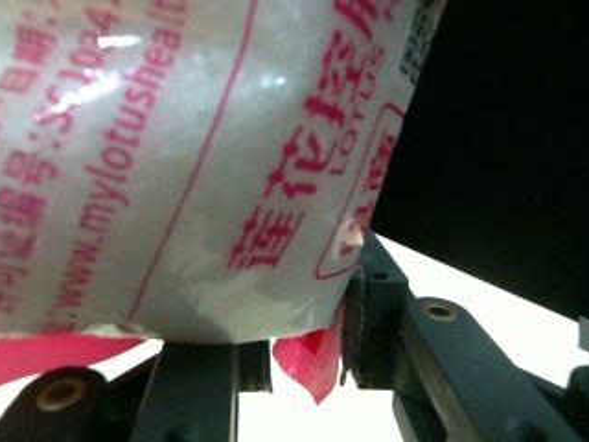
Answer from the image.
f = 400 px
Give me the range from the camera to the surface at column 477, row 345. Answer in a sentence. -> In this image, the depth of the surface at column 477, row 345 is roughly 2.7 inches.
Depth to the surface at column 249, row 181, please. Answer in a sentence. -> As far as I can tell, the surface at column 249, row 181 is 2.1 inches from the camera.
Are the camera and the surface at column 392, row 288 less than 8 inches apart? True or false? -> true
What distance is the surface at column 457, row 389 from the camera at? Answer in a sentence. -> The distance between the camera and the surface at column 457, row 389 comes out to 2.3 inches.
